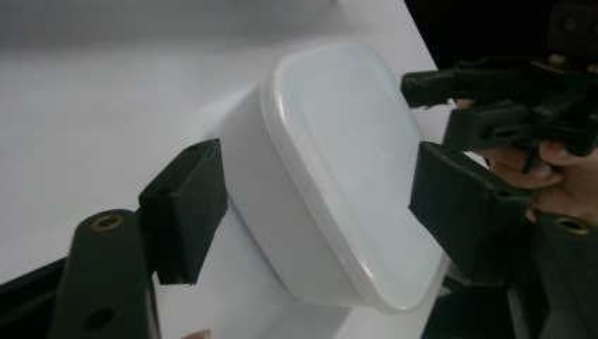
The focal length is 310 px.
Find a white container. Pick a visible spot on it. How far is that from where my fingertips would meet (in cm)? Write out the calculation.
Where the fingertips would meet: at (312, 156), depth ≈ 10.8 cm
White container: at (320, 136), depth ≈ 12.1 cm
Forward = object depth − fingertip depth = 12.1 − 10.8 = 1.3 cm
Right of the fingertips ≈ 0.4 cm
Down from the fingertips ≈ -0.9 cm
Total distance = √(forward² + right² + down²) = √(1.3² + 0.4² + (-0.9)²) = 1.6 cm
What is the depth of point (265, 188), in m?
0.135
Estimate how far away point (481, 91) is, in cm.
21.1
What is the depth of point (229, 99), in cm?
18.0
